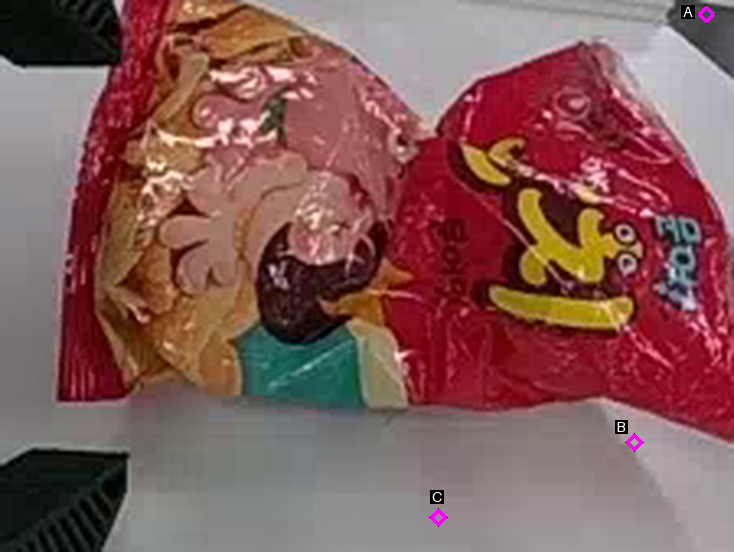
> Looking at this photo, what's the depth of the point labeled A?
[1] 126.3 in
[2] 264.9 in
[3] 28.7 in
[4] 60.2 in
1
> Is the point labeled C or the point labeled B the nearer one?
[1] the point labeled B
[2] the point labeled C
2
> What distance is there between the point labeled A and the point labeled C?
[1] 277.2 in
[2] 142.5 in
2
